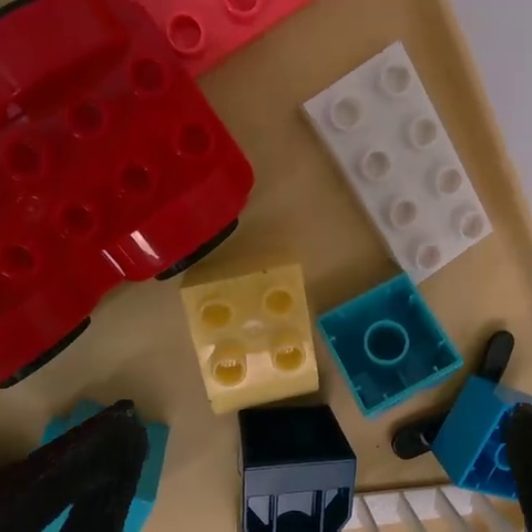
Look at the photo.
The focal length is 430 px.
Would a rightward swipe starting at the blue block at <484, 433>, as seen by the camera, head toward the teal block at <391, 343>?
No

For a person facing the camera, which one is on their right, the black block at <297, 454> or the blue block at <484, 433>?
The black block

If the robot collected items in top-down order as shown in the photo, which of the teal block at <391, 343> or the white block at <401, 167> would be collected earlier?
The white block

From the camera's view, does putting your hand on the right side of the black block at <297, 454> and pushing move the black block at <297, 454> toward the teal block at <391, 343>?
No

